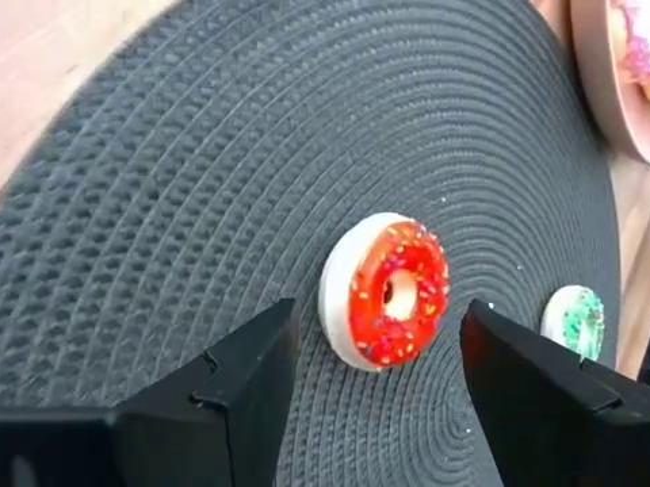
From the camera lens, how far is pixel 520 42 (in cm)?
20.0

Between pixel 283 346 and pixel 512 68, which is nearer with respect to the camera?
pixel 283 346

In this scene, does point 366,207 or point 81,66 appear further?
point 366,207

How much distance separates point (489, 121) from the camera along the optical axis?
0.19 meters

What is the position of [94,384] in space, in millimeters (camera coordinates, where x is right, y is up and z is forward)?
(-52, -32, 100)

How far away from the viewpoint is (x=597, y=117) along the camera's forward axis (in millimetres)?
239

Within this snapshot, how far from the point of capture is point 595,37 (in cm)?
21.1

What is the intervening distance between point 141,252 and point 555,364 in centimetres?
9.0

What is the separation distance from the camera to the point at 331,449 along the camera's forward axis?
14.4cm

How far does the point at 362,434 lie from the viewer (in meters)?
0.15

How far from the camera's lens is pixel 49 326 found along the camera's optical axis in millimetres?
94

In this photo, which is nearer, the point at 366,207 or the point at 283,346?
the point at 283,346

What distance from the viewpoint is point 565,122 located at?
23.3 centimetres

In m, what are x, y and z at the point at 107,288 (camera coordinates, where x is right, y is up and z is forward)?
(-0.048, -0.010, 0.100)

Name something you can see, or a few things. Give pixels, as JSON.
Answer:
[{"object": "small red-frosted ring donut", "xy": [385, 290]}]

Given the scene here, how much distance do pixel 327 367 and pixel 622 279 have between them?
0.923ft

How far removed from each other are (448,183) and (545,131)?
0.09m
